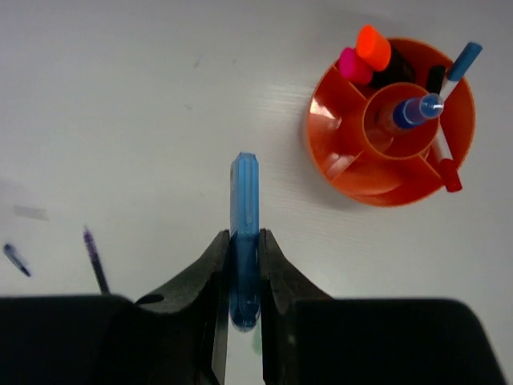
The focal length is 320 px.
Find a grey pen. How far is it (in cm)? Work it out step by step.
Position in the image: (10, 250)
Edge pixels: (5, 244), (26, 275)
Span in the image = √((26 − 5)² + (275 − 244)²) = 37 px
Real span ≈ 4.9 cm
Depth = focal length × real span / span in the image = 320 × 4.9 / 37 = 42.4 cm
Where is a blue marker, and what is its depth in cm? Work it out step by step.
Position in the image: (244, 280)
Edge pixels: (244, 153), (244, 330)
Span in the image = 330 − 153 = 177 px
Real span ≈ 7.6 cm
Depth = focal length × real span / span in the image = 320 × 7.6 / 177 = 13.7 cm
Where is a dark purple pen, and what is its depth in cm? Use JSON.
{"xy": [88, 237], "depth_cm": 40.5}
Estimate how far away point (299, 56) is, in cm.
36.5
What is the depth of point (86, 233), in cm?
40.5
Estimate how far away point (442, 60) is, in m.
0.28
